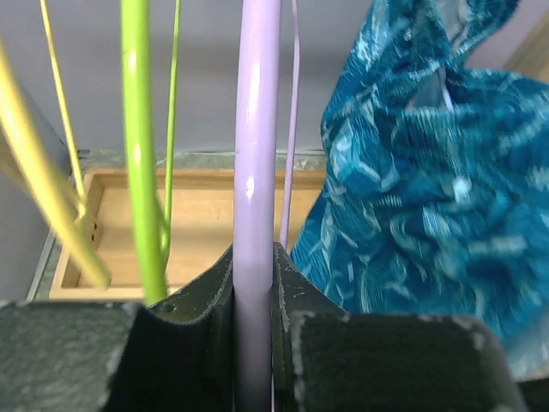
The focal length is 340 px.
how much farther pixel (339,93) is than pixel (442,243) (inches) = 8
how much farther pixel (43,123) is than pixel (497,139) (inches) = 18
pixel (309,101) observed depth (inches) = 24
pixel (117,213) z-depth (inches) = 24
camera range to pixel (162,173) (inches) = 24
